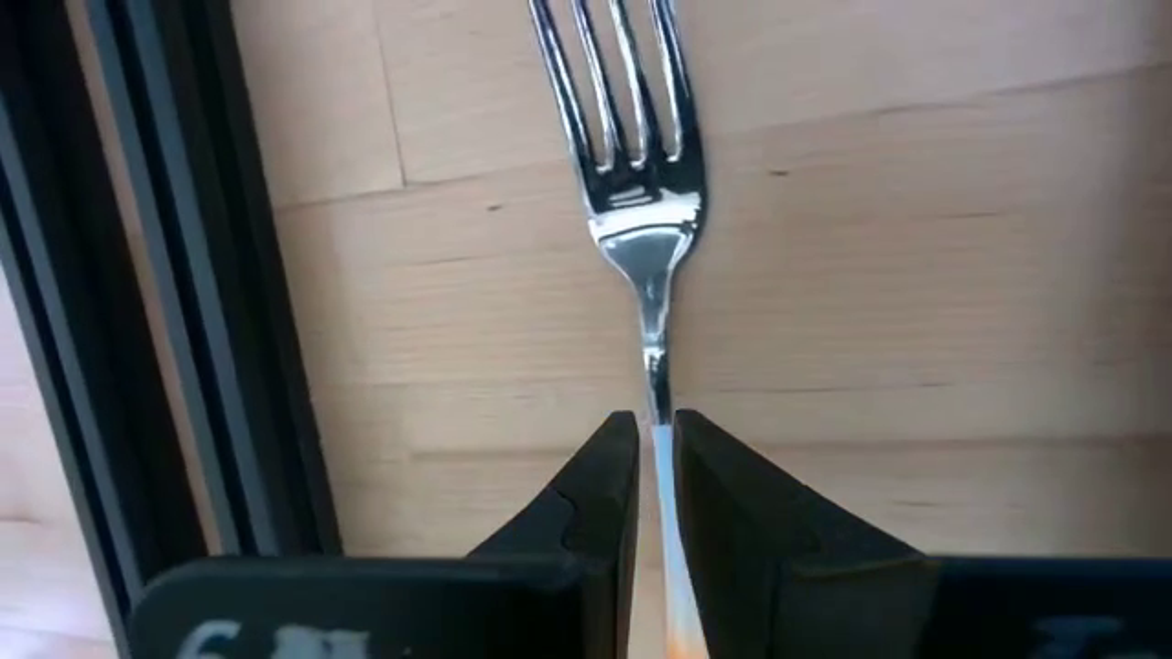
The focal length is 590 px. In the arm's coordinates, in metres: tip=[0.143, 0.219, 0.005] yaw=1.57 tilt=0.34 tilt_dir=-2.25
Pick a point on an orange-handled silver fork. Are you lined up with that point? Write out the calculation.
Orange-handled silver fork: at (632, 174)
Where the gripper would land: (660, 416)
Offset right in the image ≈ -0.005 m
Offset up in the image ≈ 0.049 m
Image right, in the arm's axes = (cos(yaw), sin(yaw)) = (cos(1.57), sin(1.57)) = (0.001, 1.000)
Image up, in the arm's axes = (-sin(yaw), cos(yaw)) = (-1.000, 0.001)
Move = offset right * image right + offset up * image up = -0.005 * (0.001, 1.000) + 0.049 * (-1.000, 0.001) = (-0.049, -0.005) m
Target = tip + move = (0.143, 0.219) + (-0.049, -0.005) = (0.094, 0.214) m
Distance to move = sqrt((-0.049)^2 + (-0.005)^2) = 0.049 m
Lined up (within 0.02 m)? 0.049 >= 0.02, so no
